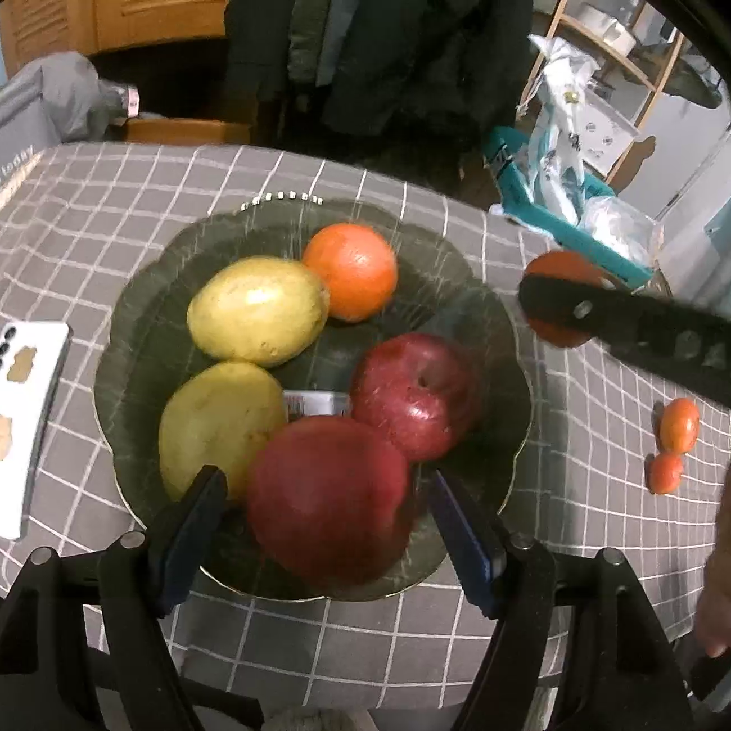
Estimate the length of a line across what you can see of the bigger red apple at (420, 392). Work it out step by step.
Real span ≈ 6.7 cm
Endpoints: (367, 352), (469, 428)
Apparent span = √((469 − 367)² + (428 − 352)²) = 127 px
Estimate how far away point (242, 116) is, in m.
0.547
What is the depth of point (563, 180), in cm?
40.6
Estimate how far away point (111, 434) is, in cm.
14.5
